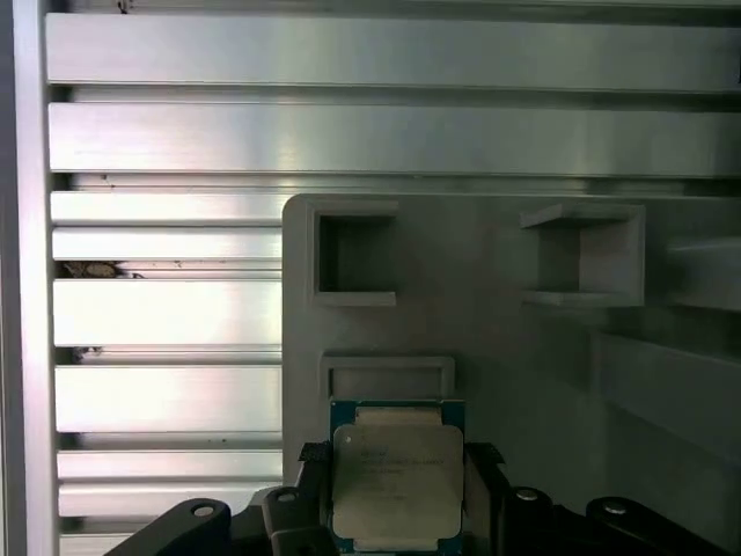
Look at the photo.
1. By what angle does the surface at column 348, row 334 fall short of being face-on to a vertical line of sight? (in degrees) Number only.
2
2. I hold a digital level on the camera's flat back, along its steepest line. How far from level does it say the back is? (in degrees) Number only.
2
